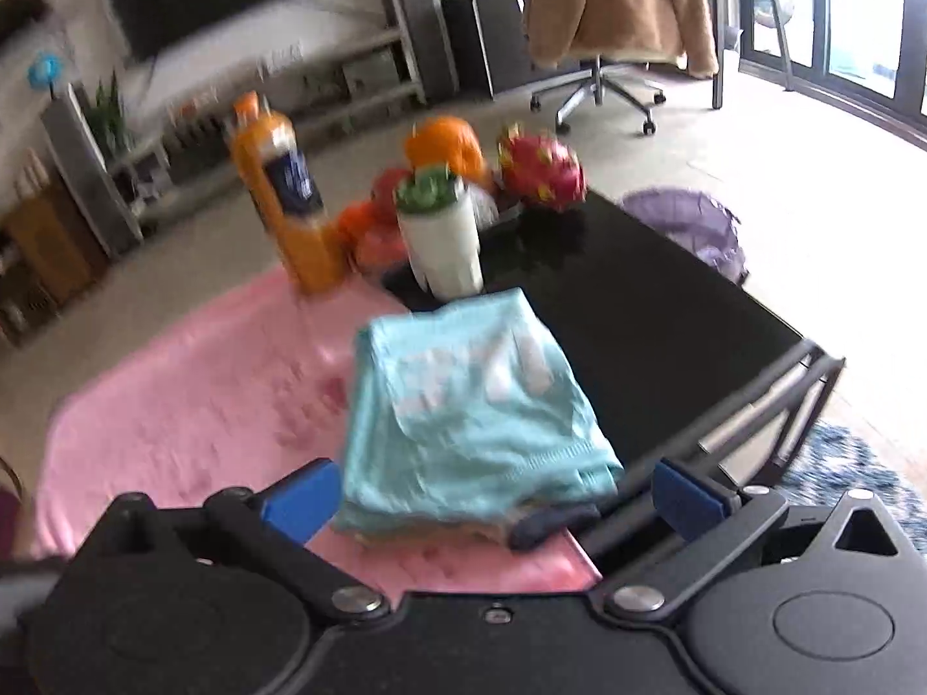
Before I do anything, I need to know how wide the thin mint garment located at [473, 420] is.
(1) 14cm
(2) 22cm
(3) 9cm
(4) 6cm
(2) 22cm

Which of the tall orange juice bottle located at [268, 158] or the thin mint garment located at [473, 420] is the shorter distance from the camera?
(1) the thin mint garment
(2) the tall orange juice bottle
(1) the thin mint garment

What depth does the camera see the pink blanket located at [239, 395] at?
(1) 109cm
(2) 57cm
(2) 57cm

